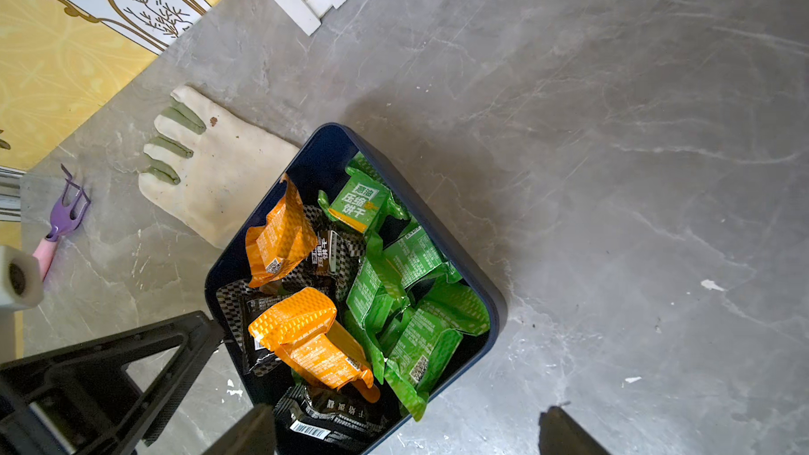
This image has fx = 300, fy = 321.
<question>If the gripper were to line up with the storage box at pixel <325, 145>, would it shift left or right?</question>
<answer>For the storage box at pixel <325, 145>, it's left.</answer>
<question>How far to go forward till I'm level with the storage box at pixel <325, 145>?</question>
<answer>Around 18.3 cm to go.</answer>
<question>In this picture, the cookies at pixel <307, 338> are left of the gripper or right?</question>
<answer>Left, no doubt.</answer>
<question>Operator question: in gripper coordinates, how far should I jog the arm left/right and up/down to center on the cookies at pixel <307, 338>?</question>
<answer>You'd move 6.4 cm left and 5.3 cm down.</answer>
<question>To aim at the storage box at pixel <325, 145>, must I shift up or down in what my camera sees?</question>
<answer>Move the hand up.</answer>
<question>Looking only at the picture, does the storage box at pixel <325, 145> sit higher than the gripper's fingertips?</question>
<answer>Yes.</answer>
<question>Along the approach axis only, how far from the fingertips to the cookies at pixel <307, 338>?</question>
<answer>9.5 cm forward.</answer>
